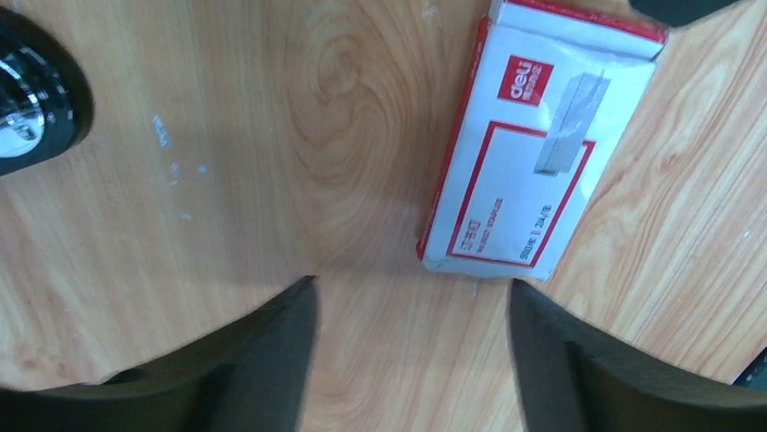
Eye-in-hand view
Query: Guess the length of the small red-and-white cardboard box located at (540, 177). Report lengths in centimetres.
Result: 7.3 centimetres
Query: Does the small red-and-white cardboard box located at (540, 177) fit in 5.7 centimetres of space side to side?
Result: yes
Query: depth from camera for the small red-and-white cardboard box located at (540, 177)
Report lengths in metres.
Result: 0.119 metres
